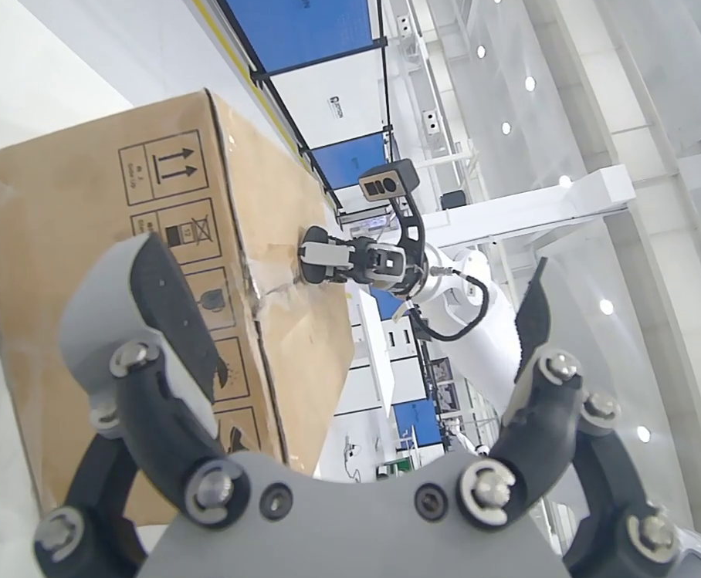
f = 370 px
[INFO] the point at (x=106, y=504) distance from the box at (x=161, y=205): 0.159 meters
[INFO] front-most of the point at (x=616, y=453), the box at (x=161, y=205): the point at (x=616, y=453)
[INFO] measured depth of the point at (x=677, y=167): 4.643 meters
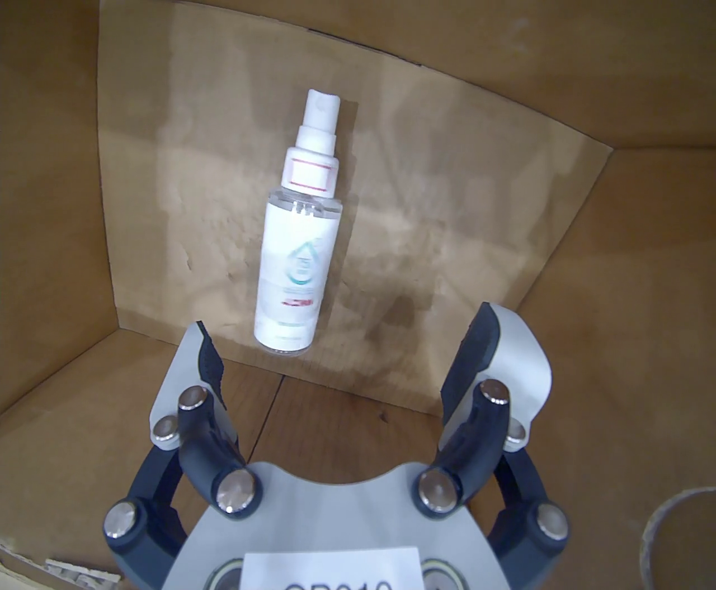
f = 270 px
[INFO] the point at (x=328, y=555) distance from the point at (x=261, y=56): 0.190 meters
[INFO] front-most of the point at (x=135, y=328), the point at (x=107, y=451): the point at (x=107, y=451)
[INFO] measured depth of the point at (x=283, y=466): 0.164 meters
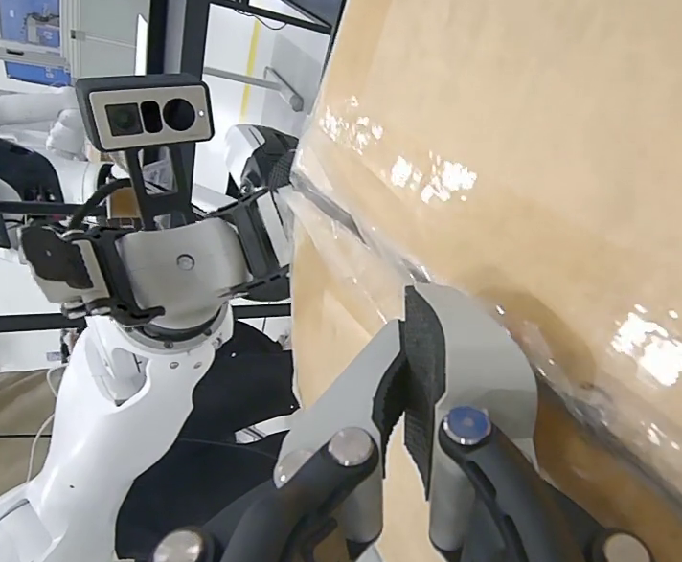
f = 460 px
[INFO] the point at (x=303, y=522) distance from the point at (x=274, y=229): 0.192 meters
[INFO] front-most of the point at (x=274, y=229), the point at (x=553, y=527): the point at (x=553, y=527)
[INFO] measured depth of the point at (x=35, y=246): 0.187 meters
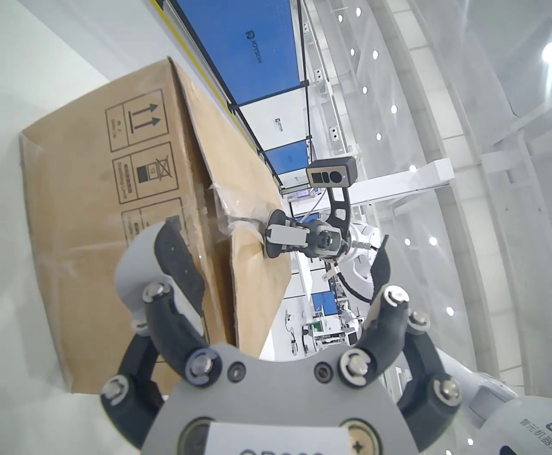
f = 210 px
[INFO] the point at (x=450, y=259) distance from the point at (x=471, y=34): 5.071 meters
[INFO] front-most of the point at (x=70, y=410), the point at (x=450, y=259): the point at (x=70, y=410)
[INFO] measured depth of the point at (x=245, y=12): 1.757 meters
